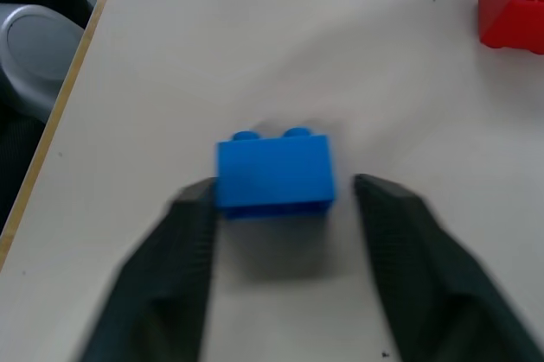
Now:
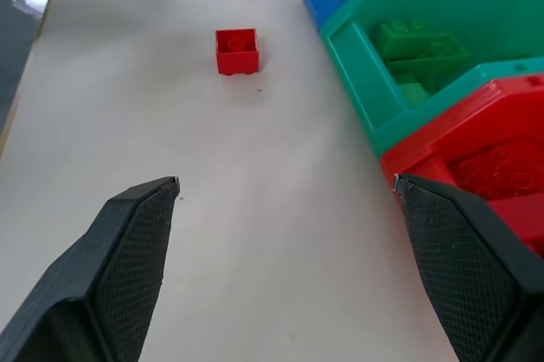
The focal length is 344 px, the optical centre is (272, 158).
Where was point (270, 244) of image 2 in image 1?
out of view
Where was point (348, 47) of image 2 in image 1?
out of view
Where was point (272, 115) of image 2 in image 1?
out of view
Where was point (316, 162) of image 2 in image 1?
out of view
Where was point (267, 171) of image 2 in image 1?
out of view
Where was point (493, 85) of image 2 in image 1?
out of view
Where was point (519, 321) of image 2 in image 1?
on the gripper
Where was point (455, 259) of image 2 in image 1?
on the gripper
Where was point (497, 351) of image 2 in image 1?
on the gripper
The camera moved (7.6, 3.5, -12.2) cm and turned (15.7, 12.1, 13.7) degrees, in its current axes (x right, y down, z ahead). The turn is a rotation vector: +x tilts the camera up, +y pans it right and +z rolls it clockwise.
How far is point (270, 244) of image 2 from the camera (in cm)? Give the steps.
Same point in image 1: out of view, so can't triangulate
Estimated depth ≈ 18.8 cm
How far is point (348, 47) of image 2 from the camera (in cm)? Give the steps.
Same point in image 1: out of view, so can't triangulate
Estimated depth ≈ 23.3 cm
